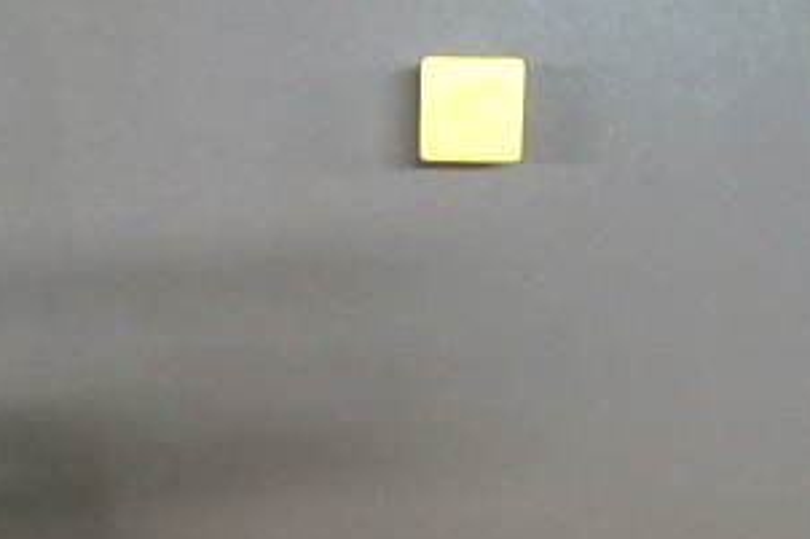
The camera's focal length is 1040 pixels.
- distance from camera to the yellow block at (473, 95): 51 cm
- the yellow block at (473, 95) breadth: 5 cm
